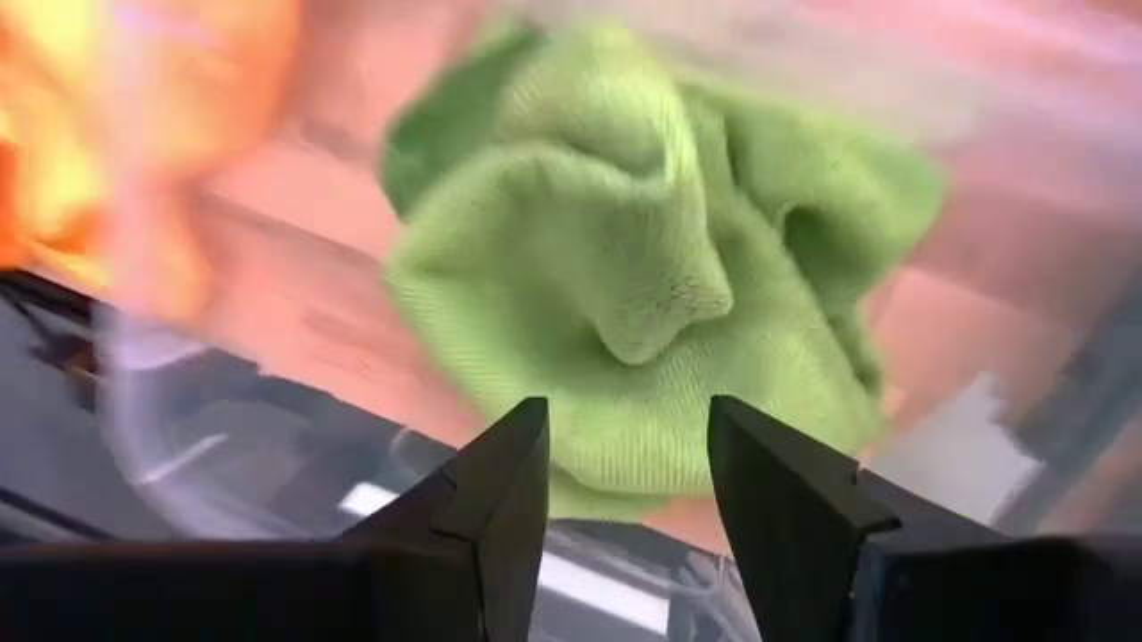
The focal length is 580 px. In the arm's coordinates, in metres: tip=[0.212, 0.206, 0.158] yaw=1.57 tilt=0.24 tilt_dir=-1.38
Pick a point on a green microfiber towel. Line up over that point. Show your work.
Green microfiber towel: at (661, 220)
Going straight down, the gripper lands at: (662, 334)
Error right in the picture ≈ -0.001 m
Error up in the picture ≈ 0.031 m
Picture right, in the arm's axes = (cos(yaw), sin(yaw)) = (cos(1.57), sin(1.57)) = (0.001, 1.000)
Picture up, in the arm's axes = (-sin(yaw), cos(yaw)) = (-1.000, 0.001)
Move = error right · picture right + error up · picture up = -0.001 · (0.001, 1.000) + 0.031 · (-1.000, 0.001) = (-0.031, -0.001) m
Target = tip + move = (0.212, 0.206) + (-0.031, -0.001) = (0.181, 0.205) m
Distance to move = √((-0.031)² + (-0.001)²) = 0.031 m
Lined up to begin with (within 0.02 m)? 0.031 ≥ 0.02, so no
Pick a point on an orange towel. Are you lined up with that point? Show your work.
Orange towel: at (220, 74)
Going straight down, the gripper lands at: (662, 334)
Error right in the picture ≈ -0.232 m
Error up in the picture ≈ 0.061 m
Picture right, in the arm's axes = (cos(yaw), sin(yaw)) = (cos(1.57), sin(1.57)) = (0.001, 1.000)
Picture up, in the arm's axes = (-sin(yaw), cos(yaw)) = (-1.000, 0.001)
Move = error right · picture right + error up · picture up = -0.232 · (0.001, 1.000) + 0.061 · (-1.000, 0.001) = (-0.061, -0.232) m
Target = tip + move = (0.212, 0.206) + (-0.061, -0.232) = (0.151, -0.026) m
Distance to move = √((-0.061)² + (-0.232)²) = 0.240 m
Lined up (within 0.02 m)? 0.240 ≥ 0.02, so no
